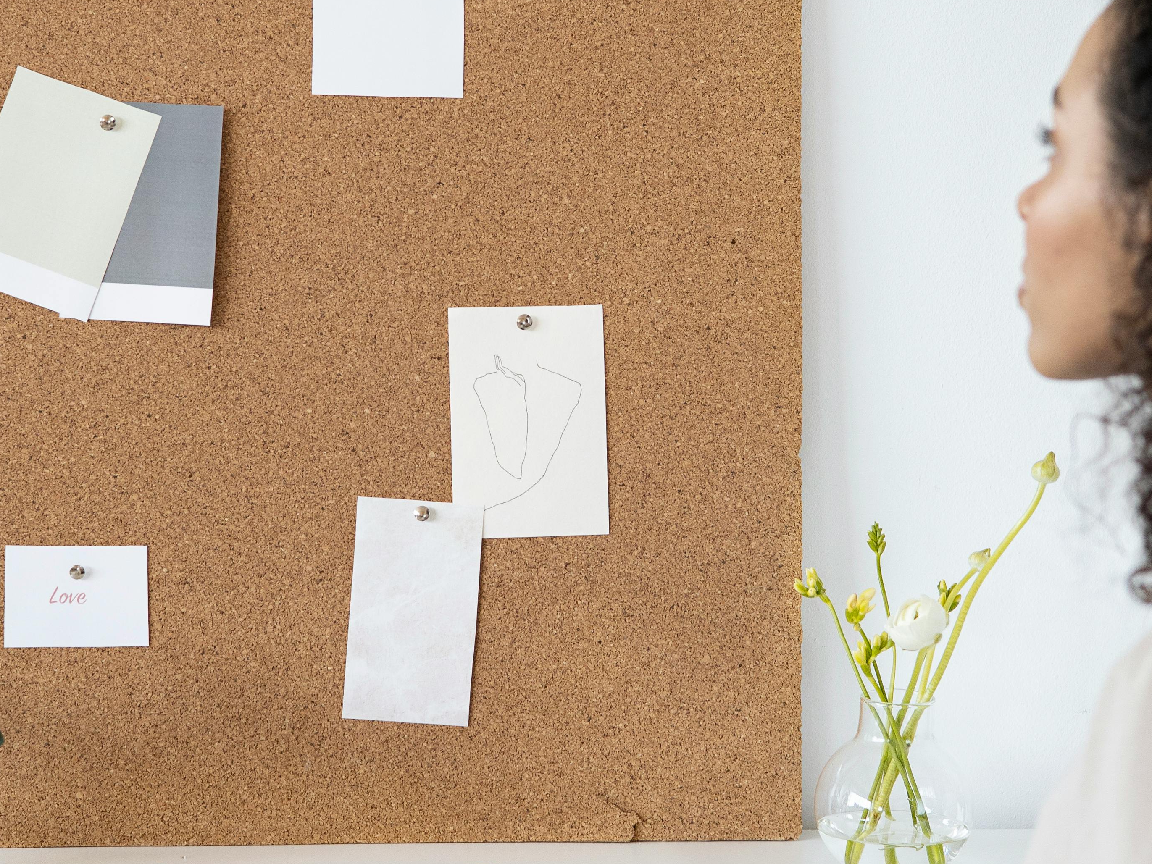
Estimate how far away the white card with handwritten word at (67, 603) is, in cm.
144.4
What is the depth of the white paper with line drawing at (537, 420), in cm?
146.3
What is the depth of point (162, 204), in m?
1.444
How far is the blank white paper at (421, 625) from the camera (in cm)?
145.7
